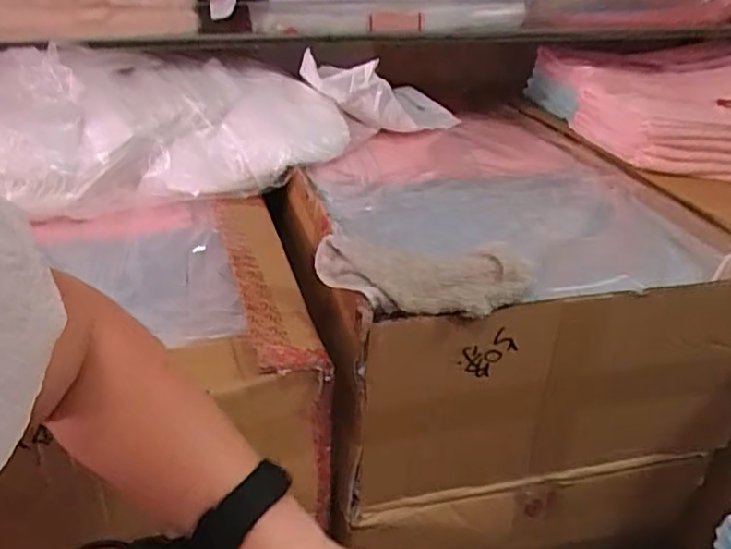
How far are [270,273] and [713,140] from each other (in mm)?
557

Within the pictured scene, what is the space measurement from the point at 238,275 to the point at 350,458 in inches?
7.75

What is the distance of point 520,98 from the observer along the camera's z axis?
1.106 metres

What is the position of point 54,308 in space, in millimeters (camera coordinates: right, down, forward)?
(-138, 15, 278)

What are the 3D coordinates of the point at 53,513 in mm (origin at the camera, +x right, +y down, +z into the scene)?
(-230, 176, 462)

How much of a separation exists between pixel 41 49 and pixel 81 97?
0.072 meters

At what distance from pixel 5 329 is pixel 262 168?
0.527m

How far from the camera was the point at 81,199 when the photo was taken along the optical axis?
0.752 meters

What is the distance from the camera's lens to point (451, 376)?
20.68 inches

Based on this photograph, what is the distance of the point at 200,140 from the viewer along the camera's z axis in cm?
74.0

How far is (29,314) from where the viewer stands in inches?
10.32

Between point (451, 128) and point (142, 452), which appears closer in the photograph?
point (142, 452)

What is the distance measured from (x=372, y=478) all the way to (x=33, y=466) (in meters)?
0.268

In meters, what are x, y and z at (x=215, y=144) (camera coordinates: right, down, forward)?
(-0.178, -0.154, 0.753)

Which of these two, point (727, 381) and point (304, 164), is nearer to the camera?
point (727, 381)

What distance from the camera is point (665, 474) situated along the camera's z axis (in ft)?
2.126

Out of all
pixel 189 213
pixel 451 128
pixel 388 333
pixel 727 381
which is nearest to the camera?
pixel 388 333

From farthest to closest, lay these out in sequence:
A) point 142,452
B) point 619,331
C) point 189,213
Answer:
point 189,213 → point 619,331 → point 142,452

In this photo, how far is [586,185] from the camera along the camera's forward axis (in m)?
0.762

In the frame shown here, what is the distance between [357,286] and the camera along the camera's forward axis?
52.0 cm

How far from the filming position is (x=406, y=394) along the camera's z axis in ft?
1.705

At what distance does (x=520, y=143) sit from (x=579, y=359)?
403 mm
